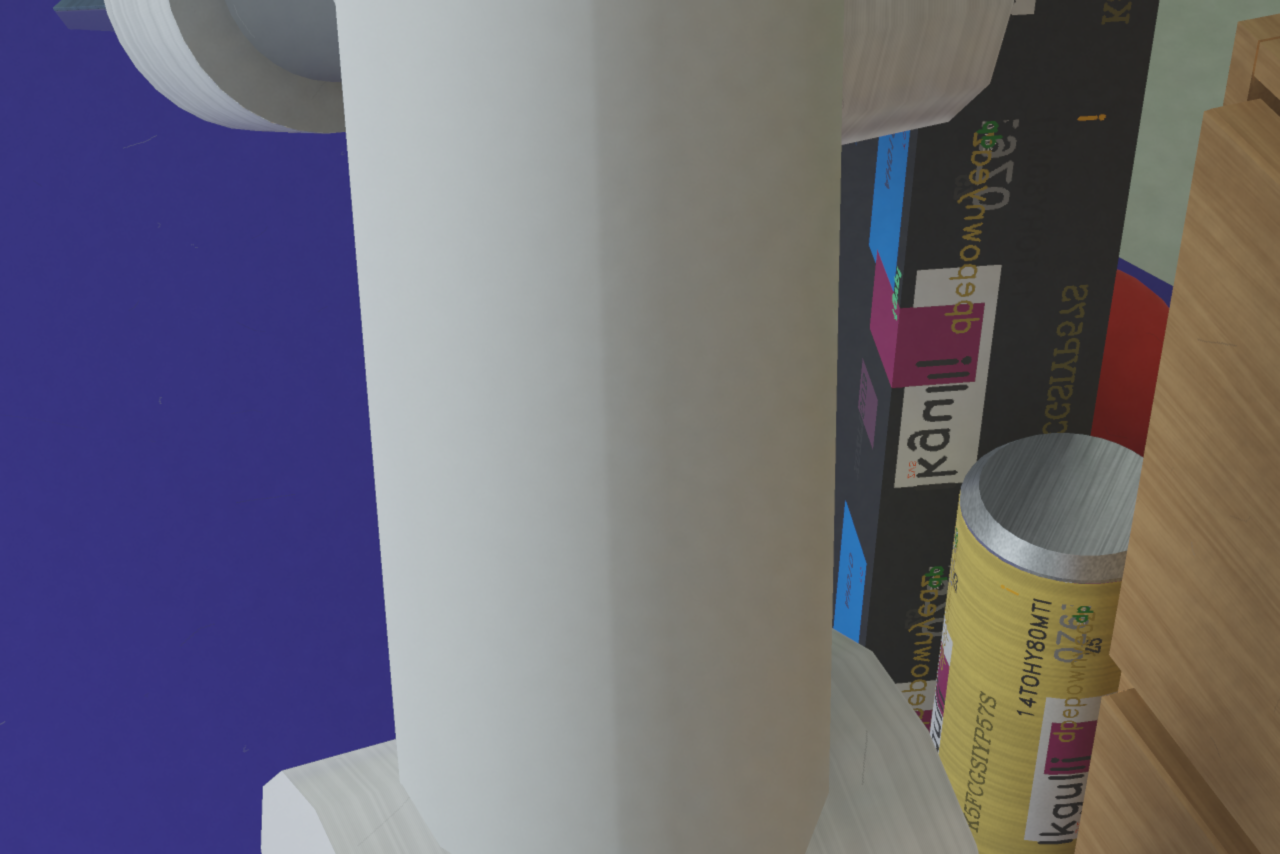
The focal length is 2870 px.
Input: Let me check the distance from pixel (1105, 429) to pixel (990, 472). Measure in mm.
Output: roughly 177 millimeters
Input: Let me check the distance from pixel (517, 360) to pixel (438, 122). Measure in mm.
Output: roughly 37 millimeters
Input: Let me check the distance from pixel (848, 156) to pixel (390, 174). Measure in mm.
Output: roughly 332 millimeters
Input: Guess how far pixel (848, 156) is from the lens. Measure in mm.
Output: roughly 728 millimeters
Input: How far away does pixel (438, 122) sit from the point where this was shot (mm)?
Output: roughly 398 millimeters
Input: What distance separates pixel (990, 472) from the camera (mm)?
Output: roughly 678 millimeters
